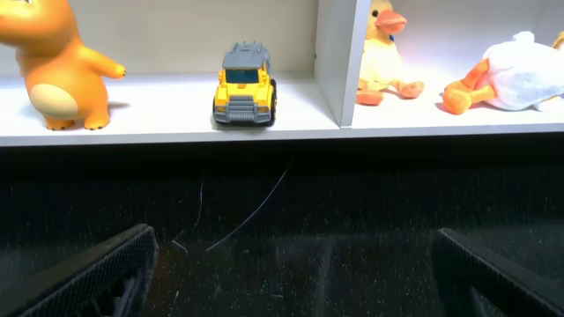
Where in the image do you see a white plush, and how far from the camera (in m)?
(520,75), 0.302 m

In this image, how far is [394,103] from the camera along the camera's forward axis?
1.132ft

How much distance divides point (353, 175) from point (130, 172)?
30.9 centimetres

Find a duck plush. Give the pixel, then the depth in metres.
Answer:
(386, 53), 0.342 metres

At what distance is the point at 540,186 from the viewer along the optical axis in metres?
0.381

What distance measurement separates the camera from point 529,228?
317 millimetres

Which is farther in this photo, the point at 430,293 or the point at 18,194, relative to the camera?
the point at 18,194

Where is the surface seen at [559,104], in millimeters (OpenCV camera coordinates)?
(335, -65, 335)

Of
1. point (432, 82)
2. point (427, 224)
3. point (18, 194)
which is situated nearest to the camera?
point (427, 224)

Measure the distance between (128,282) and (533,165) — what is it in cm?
54.7

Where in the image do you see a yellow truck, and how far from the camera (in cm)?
(244, 85), 27.8 cm

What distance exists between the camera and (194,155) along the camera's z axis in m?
0.429

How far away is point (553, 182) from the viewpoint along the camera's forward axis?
15.34 inches

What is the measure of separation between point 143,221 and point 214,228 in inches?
3.22

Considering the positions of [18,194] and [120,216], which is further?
[18,194]

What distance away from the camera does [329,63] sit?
0.344m

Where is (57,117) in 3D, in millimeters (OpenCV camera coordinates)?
(-217, -42, 282)

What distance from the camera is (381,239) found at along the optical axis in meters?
0.299

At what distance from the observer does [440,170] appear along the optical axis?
41.0cm

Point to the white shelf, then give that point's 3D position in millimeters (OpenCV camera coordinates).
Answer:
(176,123), at (-106, -38, 306)

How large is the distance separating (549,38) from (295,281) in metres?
0.462
